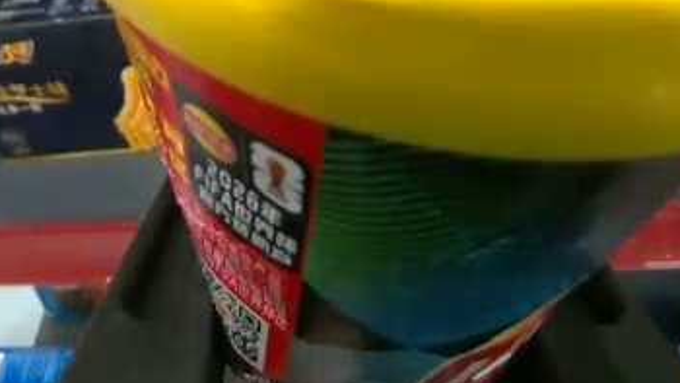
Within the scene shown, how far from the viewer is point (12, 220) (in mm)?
374

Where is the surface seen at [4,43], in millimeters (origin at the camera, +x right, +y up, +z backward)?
(-179, 79, -331)

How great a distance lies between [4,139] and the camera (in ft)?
1.26

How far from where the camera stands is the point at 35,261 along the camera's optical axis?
38.5 cm

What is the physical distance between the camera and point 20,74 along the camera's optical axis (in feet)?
1.14

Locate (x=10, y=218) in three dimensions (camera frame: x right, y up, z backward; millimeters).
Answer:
(-196, -16, -374)

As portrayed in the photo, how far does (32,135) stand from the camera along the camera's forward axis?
15.02 inches

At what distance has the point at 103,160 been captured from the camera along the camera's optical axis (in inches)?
15.68

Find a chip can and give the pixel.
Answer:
(449, 0)

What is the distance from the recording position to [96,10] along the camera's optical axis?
32.8 centimetres

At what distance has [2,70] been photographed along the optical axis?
0.34 metres
